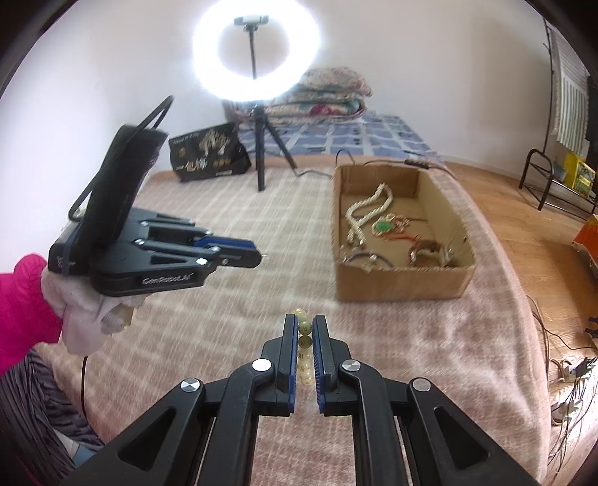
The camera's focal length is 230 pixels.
[request] Looking at this photo, what's the depth of the surface at (301,280), in m? Leave out the unit.
[reply] 0.29
[request] Looking at this photo, what's the depth of the surface at (340,144), in m? Leave out the unit.
[reply] 0.76
[request] Looking at this photo, what's the depth of the surface at (480,158), in m? Leave out the unit.
[reply] 1.30
[request] Looking at this photo, what's the depth of the surface at (168,285), in m? Leave out the unit.
[reply] 0.12
[request] Looking at this photo, what's the depth of the surface at (122,240), in m? Leave out the unit.
[reply] 0.12
[request] Looking at this photo, what's the depth of the surface at (230,175), in m? Leave out the unit.
[reply] 0.58
